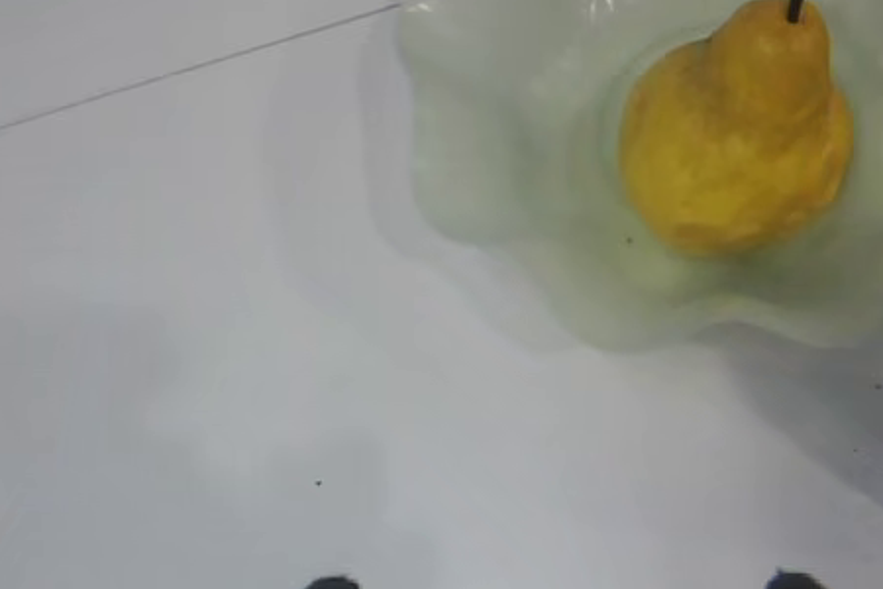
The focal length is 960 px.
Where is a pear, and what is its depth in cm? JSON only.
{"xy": [736, 128], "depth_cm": 28.4}
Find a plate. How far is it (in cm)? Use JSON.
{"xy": [503, 148], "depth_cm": 34.8}
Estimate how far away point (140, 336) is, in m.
0.371
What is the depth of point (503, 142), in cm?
35.0
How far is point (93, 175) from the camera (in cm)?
39.9
